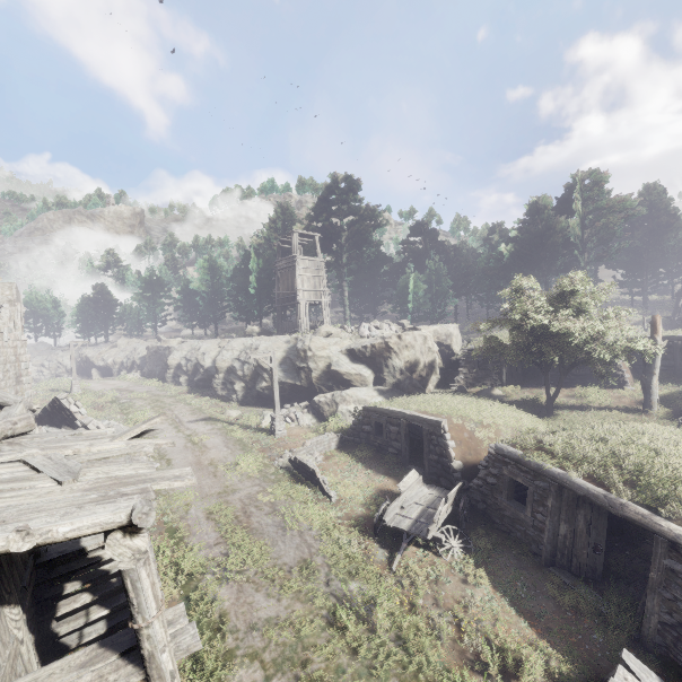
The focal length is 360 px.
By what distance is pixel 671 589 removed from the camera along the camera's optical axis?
25.5 ft

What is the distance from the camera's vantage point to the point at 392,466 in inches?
643

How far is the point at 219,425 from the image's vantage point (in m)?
22.0

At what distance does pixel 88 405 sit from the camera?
25058 millimetres

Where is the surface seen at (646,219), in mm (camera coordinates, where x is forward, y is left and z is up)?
(46646, -39253, 15572)

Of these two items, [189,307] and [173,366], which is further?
[189,307]

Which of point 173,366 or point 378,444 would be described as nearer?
point 378,444

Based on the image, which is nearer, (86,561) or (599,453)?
(86,561)

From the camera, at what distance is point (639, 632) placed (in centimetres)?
829

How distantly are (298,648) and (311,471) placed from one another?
7089 mm

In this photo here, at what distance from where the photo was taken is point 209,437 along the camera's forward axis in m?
20.0

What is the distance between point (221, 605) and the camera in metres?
9.19

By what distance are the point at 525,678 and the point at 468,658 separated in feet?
3.83

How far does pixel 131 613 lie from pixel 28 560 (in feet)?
16.0

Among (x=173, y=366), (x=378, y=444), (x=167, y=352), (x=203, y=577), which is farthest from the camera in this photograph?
(x=167, y=352)

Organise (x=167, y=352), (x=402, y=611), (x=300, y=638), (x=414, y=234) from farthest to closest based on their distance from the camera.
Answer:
(x=414, y=234), (x=167, y=352), (x=402, y=611), (x=300, y=638)

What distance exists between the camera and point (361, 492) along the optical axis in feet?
47.4

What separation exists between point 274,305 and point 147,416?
572 inches

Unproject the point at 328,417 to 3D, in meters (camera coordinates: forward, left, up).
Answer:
(22.44, 0.81, -4.75)

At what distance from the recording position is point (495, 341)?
19835 mm

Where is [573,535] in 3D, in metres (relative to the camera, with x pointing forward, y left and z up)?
(10.16, -6.49, -5.46)

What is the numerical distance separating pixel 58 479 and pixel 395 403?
14576 millimetres

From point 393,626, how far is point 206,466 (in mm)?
11075
